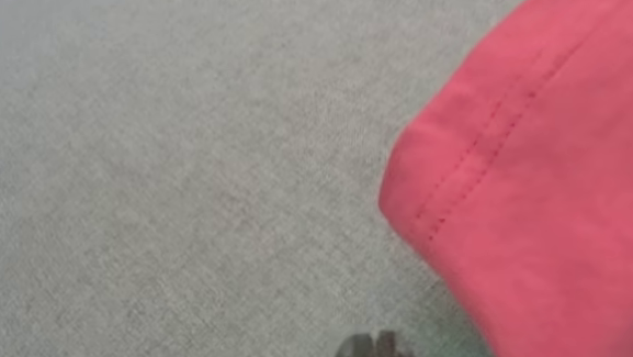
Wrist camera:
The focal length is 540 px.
[request] whether the spot at pixel (622, 254) is farther from the viewer than the spot at pixel (222, 108)
Yes or no?
[reply] no
[request] whether the spot at pixel (393, 176) is farther from the viewer than the spot at pixel (101, 265)
Yes or no?
[reply] no
[request] whether the spot at pixel (285, 165) is farther from the viewer than the spot at pixel (400, 28)
Yes or no?
[reply] no
[request] The spot at pixel (101, 265) to the spot at pixel (400, 28), how far, in inches?
[reply] 5 inches
[request] Give an estimate of the distance between the spot at pixel (622, 254) and the spot at pixel (393, 176). [inches]
[reply] 2 inches
[request] I'd like the distance from the camera to the spot at pixel (342, 115). [inches]
[reply] 8 inches
